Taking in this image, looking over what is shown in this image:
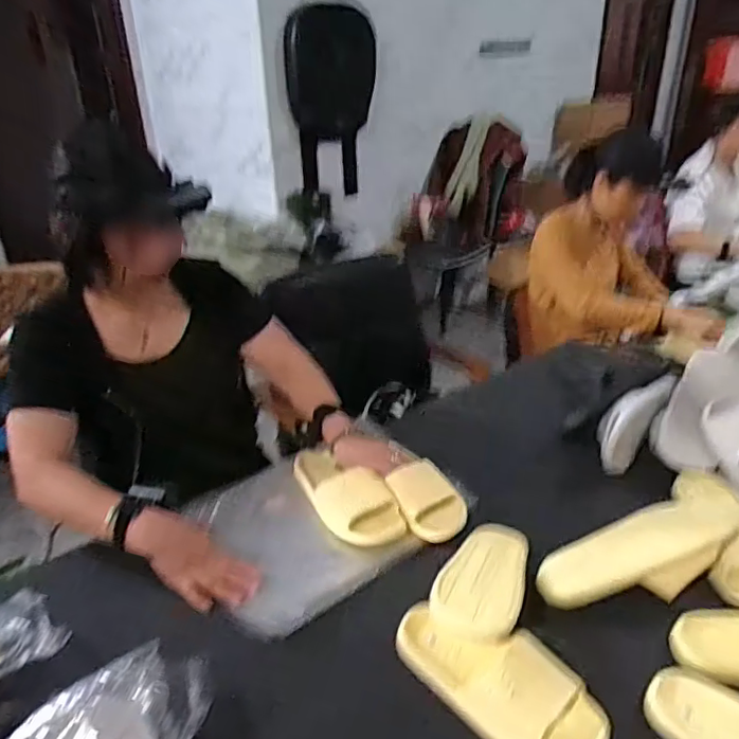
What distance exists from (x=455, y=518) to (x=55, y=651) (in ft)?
1.83

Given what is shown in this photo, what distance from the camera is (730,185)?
92.47 inches

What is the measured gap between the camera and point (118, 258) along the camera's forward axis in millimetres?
941

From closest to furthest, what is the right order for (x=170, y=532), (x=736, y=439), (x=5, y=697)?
(x=5, y=697) → (x=170, y=532) → (x=736, y=439)

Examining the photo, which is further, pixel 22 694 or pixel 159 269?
pixel 159 269

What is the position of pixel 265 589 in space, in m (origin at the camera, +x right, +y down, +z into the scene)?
(-0.143, 0.302, 0.832)

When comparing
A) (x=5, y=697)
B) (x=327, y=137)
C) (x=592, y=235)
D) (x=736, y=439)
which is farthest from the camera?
(x=327, y=137)

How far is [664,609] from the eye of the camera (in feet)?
2.58

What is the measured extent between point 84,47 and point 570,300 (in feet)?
7.06

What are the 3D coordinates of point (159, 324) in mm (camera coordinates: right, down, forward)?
(-356, -76, 1027)

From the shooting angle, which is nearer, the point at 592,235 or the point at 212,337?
the point at 212,337

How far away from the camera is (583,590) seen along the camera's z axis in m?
0.78

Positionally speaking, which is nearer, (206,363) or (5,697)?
(5,697)

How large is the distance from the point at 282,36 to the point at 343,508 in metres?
2.24

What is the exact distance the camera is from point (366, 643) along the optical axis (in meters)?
0.74

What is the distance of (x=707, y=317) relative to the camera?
1.54 metres

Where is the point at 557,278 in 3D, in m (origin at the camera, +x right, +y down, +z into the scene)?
(0.541, -0.261, 1.746)

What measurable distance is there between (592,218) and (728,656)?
4.171 ft

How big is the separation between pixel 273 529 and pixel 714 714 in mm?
596

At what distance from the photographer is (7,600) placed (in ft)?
2.56

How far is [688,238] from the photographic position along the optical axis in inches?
91.32

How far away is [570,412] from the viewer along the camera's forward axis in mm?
1119

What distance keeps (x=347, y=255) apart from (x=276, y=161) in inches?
20.13
